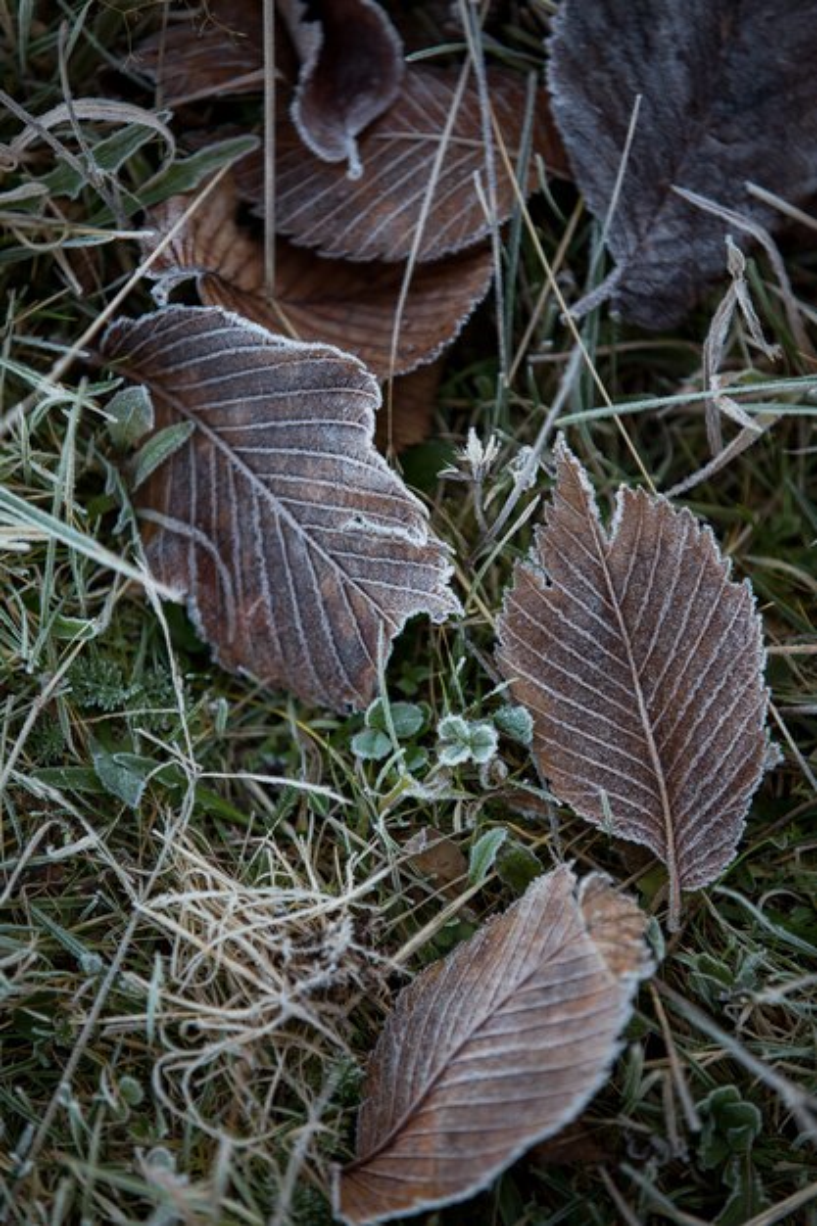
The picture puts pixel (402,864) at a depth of 391 mm.
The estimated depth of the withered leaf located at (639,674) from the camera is 385 mm.
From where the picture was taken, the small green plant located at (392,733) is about 386 mm away.
